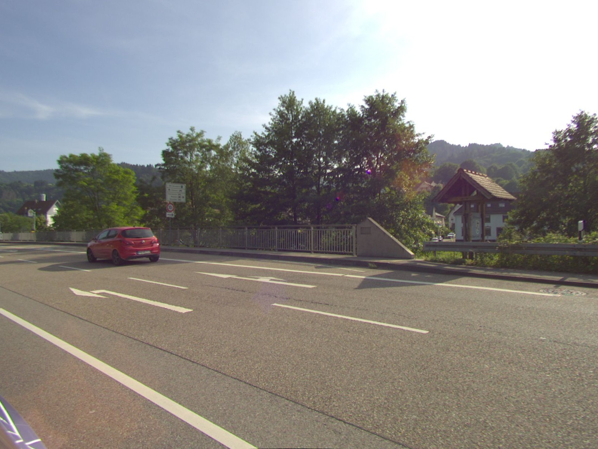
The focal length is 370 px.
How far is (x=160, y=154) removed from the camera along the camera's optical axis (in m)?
34.9

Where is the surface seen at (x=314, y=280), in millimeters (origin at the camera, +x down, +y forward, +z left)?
(1419, 9708, -416)

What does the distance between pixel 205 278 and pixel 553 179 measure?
21.6m

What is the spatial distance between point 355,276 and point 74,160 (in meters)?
39.4

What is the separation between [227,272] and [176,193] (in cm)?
1539

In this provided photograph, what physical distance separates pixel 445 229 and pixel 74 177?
1579 inches

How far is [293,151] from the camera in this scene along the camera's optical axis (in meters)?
25.4

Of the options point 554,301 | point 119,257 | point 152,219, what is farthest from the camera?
point 152,219

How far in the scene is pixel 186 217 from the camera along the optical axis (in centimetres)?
3779

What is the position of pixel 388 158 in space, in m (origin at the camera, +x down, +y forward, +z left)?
(-4.47, 25.89, -6.19)

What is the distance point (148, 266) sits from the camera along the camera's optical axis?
14.1 metres

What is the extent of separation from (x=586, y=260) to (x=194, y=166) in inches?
1112

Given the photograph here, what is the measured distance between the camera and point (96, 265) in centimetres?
1496

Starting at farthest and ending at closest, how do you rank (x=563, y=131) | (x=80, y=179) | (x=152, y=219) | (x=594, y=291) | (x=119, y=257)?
(x=80, y=179), (x=152, y=219), (x=563, y=131), (x=119, y=257), (x=594, y=291)

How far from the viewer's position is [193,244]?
22.4 metres

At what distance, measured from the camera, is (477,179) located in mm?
11861

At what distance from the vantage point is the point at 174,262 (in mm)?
14521

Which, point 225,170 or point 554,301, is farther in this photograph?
point 225,170

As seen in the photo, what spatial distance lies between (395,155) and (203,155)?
64.2 feet

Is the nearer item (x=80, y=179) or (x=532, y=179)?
(x=532, y=179)

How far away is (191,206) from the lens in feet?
117

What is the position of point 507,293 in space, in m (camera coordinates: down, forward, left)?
(1.33, 7.43, -4.16)

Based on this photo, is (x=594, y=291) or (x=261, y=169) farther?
(x=261, y=169)
